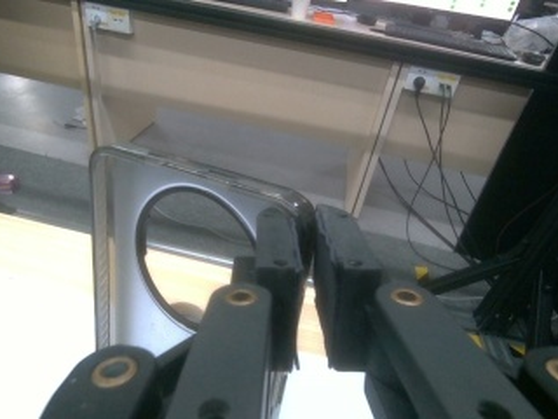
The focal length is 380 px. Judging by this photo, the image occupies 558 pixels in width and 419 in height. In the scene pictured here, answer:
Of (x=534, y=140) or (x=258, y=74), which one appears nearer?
(x=534, y=140)

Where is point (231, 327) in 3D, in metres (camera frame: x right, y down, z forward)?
(-0.008, 0.019, 0.062)

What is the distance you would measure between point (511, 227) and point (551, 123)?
0.352 m

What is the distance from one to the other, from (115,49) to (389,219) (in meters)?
1.341

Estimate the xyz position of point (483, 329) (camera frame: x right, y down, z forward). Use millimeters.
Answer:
(659, 385, 1236)

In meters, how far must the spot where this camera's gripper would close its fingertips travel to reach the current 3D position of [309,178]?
1.824

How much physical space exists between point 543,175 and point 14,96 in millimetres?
2599

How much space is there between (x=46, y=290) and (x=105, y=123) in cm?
149.9

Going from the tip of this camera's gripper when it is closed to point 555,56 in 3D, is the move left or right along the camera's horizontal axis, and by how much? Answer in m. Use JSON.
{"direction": "right", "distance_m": 0.682}

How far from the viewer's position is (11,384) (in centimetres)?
25.5

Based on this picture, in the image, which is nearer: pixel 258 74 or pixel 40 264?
pixel 40 264

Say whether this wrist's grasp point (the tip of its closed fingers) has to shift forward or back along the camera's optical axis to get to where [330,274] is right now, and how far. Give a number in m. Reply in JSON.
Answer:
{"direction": "back", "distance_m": 0.031}

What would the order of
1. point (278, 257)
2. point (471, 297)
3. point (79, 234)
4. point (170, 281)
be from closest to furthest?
point (278, 257) → point (170, 281) → point (79, 234) → point (471, 297)

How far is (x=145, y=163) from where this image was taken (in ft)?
0.466

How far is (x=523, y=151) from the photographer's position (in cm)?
110.4

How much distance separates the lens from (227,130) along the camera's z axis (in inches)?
88.24

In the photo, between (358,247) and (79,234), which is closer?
(358,247)

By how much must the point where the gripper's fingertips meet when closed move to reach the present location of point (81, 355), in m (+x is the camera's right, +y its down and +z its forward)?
(-0.155, 0.104, 0.168)

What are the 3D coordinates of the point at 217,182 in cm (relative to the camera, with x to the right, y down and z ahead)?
(-2.2, -0.9, 13.2)

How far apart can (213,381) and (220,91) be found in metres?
1.546

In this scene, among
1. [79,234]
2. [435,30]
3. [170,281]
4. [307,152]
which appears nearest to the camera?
[170,281]

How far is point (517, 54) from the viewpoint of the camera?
1375 mm

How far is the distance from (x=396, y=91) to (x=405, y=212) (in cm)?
62.8

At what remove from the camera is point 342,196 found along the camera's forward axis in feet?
6.024

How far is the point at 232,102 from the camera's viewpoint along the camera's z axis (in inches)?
59.87

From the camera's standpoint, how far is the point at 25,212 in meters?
1.377

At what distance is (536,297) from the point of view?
42.85 inches
